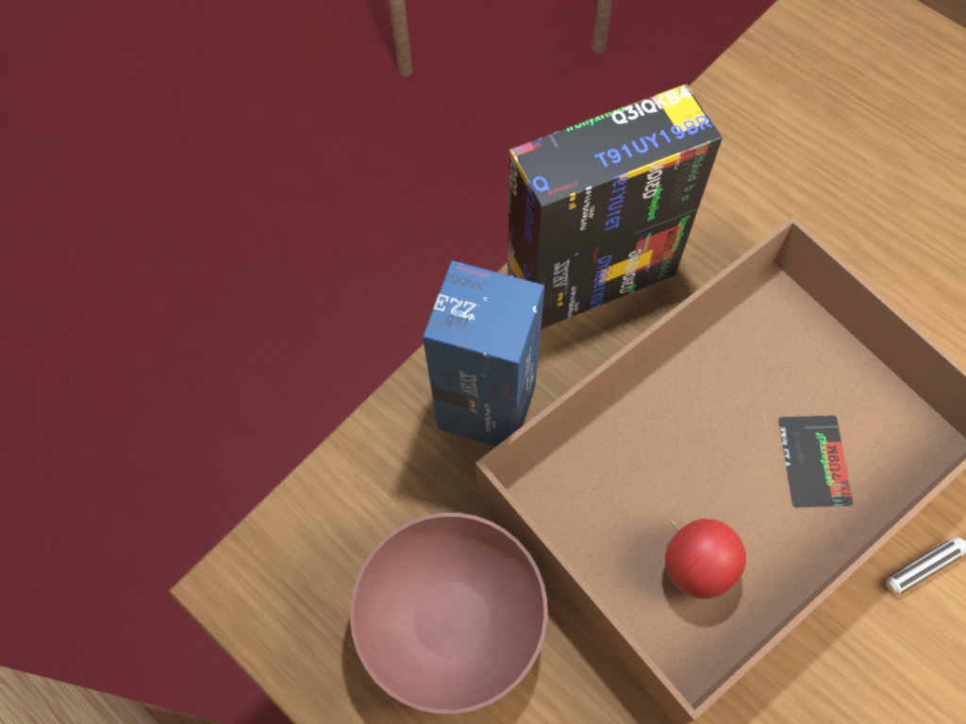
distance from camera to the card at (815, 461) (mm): 871
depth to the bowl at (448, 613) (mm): 821
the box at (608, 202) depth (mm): 770
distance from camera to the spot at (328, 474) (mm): 877
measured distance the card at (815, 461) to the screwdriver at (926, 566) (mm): 125
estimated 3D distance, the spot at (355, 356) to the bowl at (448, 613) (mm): 842
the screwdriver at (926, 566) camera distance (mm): 819
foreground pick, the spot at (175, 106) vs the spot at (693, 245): spot at (693, 245)
